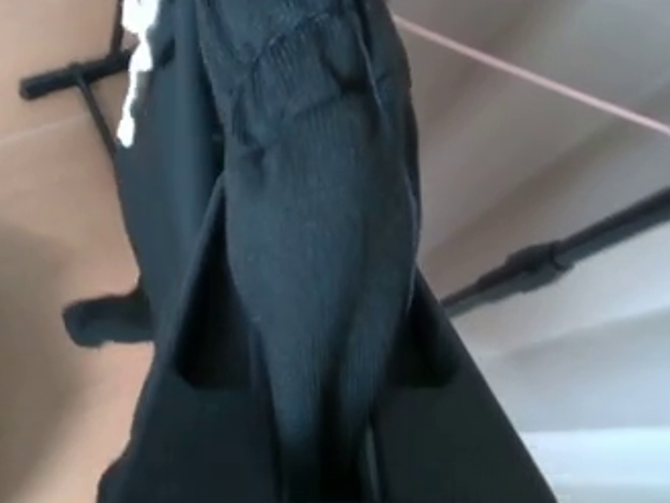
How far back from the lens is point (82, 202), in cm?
124.5
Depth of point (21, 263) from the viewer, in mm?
1160
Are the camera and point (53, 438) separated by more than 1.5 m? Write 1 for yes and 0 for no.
0
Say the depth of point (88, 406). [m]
1.132
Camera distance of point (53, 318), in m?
1.155
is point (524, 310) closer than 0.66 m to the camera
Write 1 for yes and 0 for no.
0
